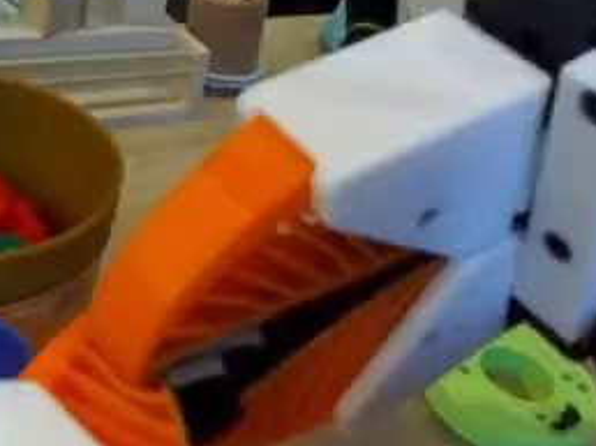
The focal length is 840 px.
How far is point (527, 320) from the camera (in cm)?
21.2
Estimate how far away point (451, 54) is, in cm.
16.3
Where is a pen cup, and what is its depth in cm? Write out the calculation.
Pixel: (227, 21)
Endpoints: (188, 22), (261, 31)
Span in pixels = √((261 − 188)² + (31 − 22)²) = 74 px
Actual span ≈ 5.5 cm
Depth = focal length × actual span / span in pixels = 840 × 5.5 / 74 = 62.4 cm
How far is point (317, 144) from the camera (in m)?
0.15
